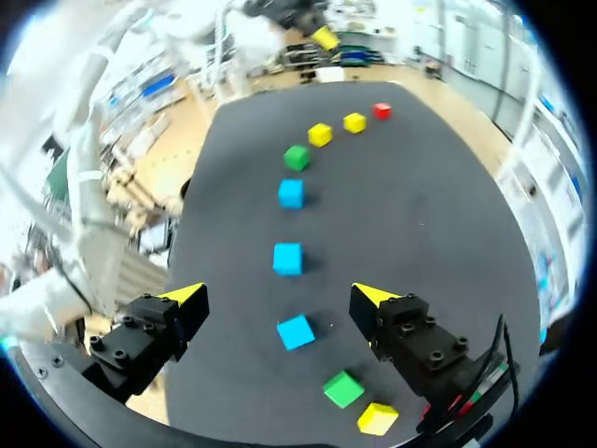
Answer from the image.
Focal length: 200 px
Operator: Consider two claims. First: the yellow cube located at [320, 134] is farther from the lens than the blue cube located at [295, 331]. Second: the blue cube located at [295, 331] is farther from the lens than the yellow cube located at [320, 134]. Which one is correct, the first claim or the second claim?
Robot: the first claim
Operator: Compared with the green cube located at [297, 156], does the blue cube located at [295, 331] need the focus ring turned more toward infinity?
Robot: no
